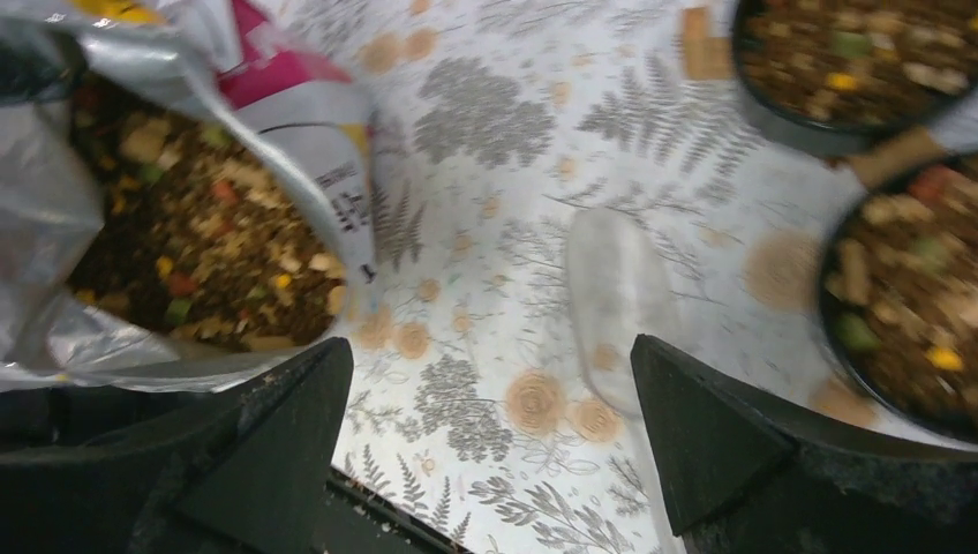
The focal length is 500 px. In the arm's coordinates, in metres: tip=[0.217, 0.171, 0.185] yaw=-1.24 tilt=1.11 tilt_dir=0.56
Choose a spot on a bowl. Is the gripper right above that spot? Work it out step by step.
Bowl: pixel (824, 139)
Where the gripper would land: (614, 360)
Error right in the picture: about 0.119 m
Error up in the picture: about 0.106 m
Picture right, in the arm's axes = (cos(yaw), sin(yaw)) = (cos(-1.24), sin(-1.24)) = (0.325, -0.946)
Picture up, in the arm's axes = (-sin(yaw), cos(yaw)) = (0.946, 0.325)
Move = error right * picture right + error up * picture up = 0.119 * (0.325, -0.946) + 0.106 * (0.946, 0.325) = (0.139, -0.078) m
Target = tip + move = (0.217, 0.171) + (0.139, -0.078) = (0.356, 0.093) m
Length of the move = sqrt(0.139^2 + (-0.078)^2) = 0.159 m
Lined up (within 0.02 m)? 0.159 >= 0.02, so no
